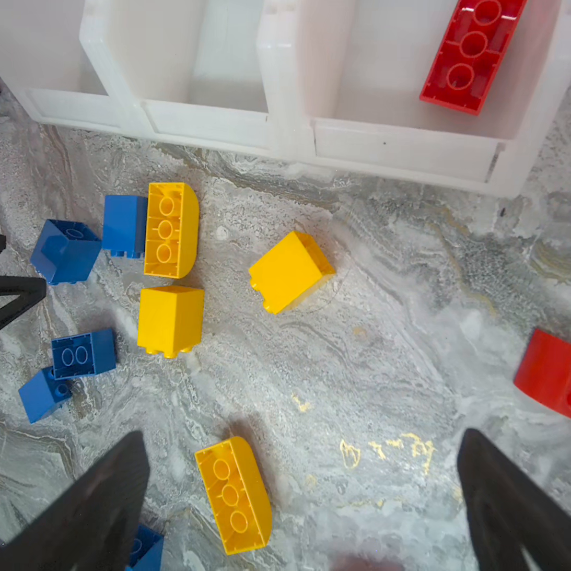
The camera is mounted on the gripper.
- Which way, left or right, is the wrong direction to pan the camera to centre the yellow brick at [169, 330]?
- Right.
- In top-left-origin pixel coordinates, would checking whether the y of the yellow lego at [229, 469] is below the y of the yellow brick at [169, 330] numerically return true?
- No.
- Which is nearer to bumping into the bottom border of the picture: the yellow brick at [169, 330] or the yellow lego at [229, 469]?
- The yellow lego.
